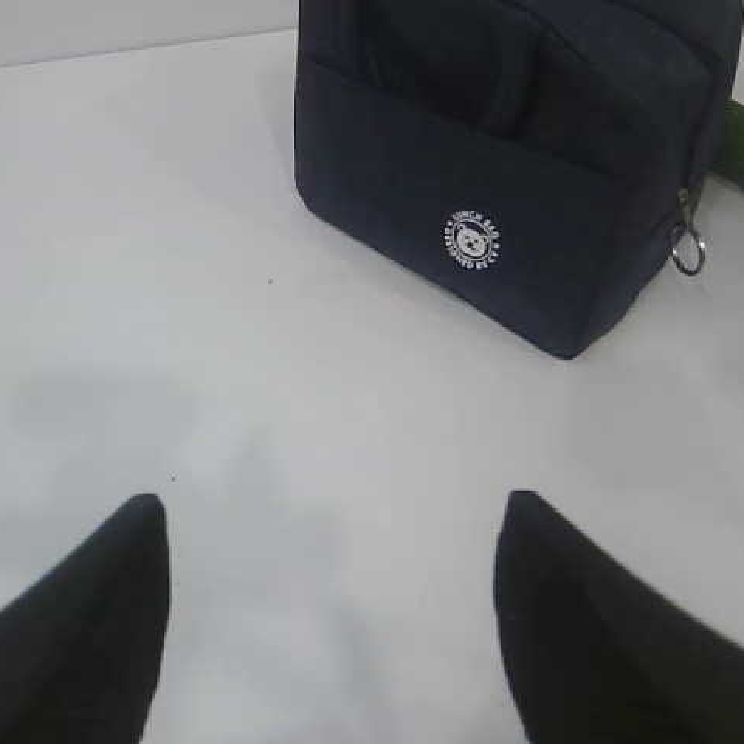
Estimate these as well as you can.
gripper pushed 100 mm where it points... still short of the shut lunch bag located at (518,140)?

Yep

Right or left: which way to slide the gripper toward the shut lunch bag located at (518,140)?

Right

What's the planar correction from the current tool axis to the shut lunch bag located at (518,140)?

91 mm right and 34 mm up

